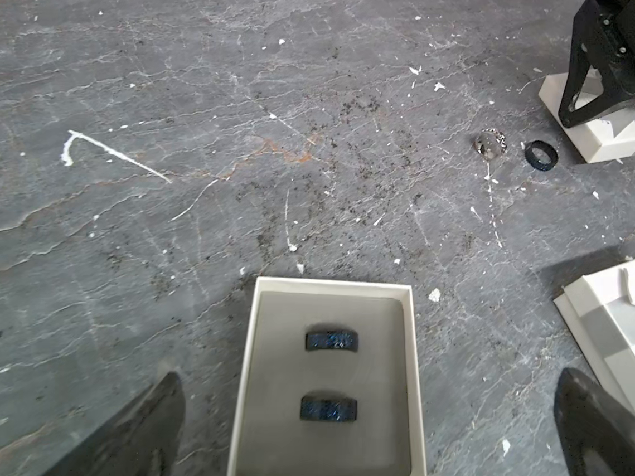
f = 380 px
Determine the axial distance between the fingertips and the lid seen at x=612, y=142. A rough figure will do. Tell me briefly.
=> 7 inches more.
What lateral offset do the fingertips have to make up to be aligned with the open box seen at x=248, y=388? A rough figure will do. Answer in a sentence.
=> I'd say 2 inches to the left.
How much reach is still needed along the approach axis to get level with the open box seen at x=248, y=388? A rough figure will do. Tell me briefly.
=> 2 inches from the fingertips.
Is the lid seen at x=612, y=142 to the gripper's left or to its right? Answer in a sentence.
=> The answer is right.
